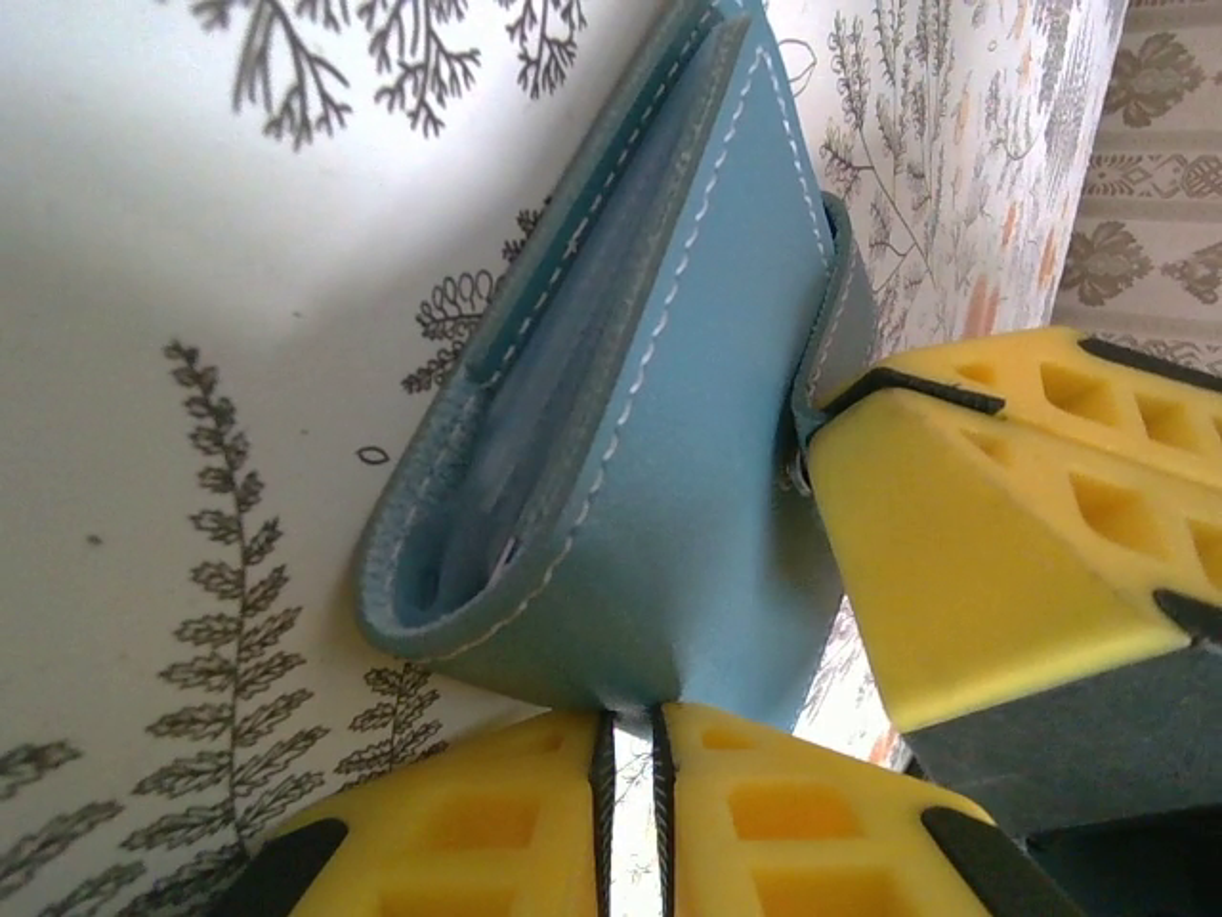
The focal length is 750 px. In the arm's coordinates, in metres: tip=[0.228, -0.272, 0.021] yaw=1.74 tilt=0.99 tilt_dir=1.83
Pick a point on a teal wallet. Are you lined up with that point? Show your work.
Teal wallet: pixel (650, 440)
Spot straight below the gripper: (631, 732)
Offset right in the image ~ -0.007 m (measured parallel to the ground, though from here the point appears right of the landing spot)
Offset up in the image ~ 0.043 m
Image right, in the arm's axes = (cos(yaw), sin(yaw)) = (cos(1.74), sin(1.74)) = (-0.168, 0.986)
Image up, in the arm's axes = (-sin(yaw), cos(yaw)) = (-0.986, -0.168)
Move = offset right * image right + offset up * image up = -0.007 * (-0.168, 0.986) + 0.043 * (-0.986, -0.168) = (-0.041, -0.014) m
Target = tip + move = (0.228, -0.272) + (-0.041, -0.014) = (0.187, -0.286) m
Length of the move = sqrt((-0.041)**2 + (-0.014)**2) = 0.043 m
Lined up (within 0.02 m)? 0.043 >= 0.02, so no
